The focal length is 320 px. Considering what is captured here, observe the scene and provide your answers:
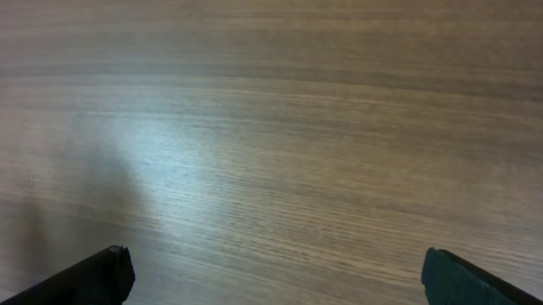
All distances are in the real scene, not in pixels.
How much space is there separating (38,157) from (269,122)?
252 mm

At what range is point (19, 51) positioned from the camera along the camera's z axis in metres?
0.388

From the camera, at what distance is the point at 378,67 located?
27.0 cm

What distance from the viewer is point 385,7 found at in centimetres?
28.2

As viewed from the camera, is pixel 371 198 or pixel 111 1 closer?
pixel 371 198

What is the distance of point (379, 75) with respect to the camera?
26.8cm

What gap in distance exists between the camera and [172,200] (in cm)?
28.6

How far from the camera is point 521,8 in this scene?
0.252 metres

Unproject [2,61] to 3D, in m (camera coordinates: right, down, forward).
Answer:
(-0.330, -0.112, 0.391)

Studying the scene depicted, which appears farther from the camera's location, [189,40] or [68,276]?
[189,40]

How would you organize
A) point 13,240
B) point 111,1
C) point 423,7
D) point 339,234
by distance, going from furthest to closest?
point 111,1 > point 13,240 > point 423,7 > point 339,234

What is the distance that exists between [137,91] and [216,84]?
0.088 meters

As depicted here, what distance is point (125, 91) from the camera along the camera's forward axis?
331 millimetres

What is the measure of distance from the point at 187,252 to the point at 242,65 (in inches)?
6.97

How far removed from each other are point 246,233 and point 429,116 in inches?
6.88

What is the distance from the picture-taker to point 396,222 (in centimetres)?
23.6

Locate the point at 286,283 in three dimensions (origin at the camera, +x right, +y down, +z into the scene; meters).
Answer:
(0.011, 0.101, 0.245)

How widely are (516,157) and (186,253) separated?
26.7 cm

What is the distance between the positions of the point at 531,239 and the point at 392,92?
14.2cm

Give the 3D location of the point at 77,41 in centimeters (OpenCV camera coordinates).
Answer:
(-22.4, -12.9, 36.7)

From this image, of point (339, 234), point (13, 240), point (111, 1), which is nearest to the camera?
point (339, 234)

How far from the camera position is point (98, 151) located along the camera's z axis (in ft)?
1.050
